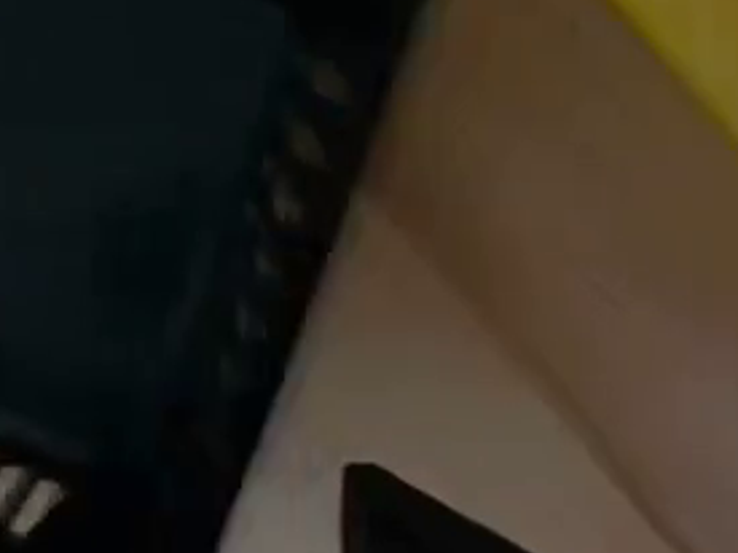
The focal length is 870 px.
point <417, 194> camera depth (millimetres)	134
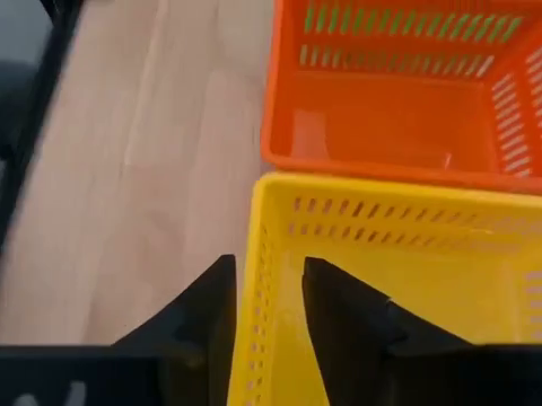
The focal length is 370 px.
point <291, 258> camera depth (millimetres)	201
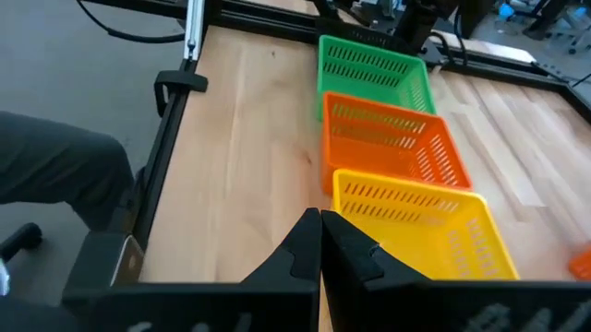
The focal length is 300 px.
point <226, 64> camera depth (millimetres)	426
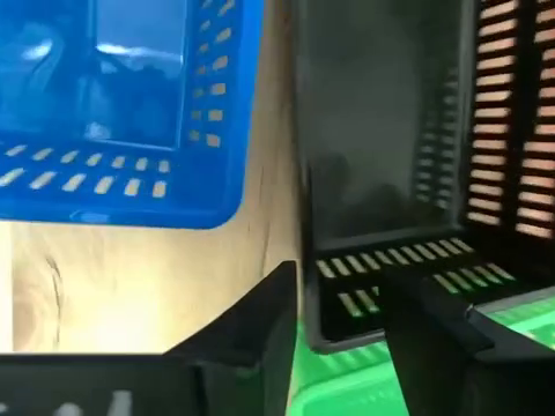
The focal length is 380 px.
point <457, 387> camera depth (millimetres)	61
